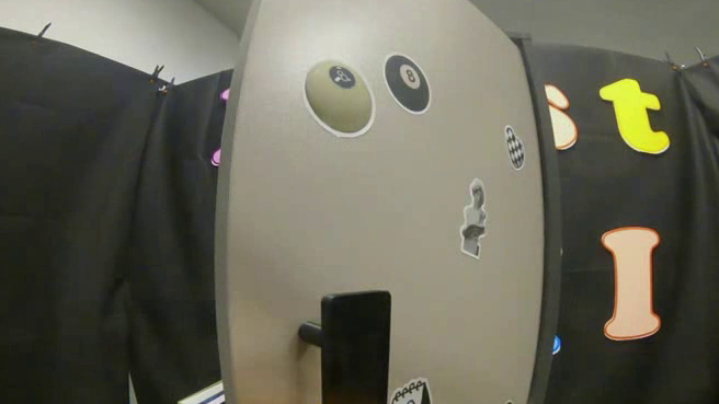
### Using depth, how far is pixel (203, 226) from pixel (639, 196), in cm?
Roughly 110.4cm.

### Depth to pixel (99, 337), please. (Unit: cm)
Roughly 74.5cm.

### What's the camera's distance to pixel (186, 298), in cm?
Roughly 82.2cm.

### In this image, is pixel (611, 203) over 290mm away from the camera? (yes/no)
Yes.

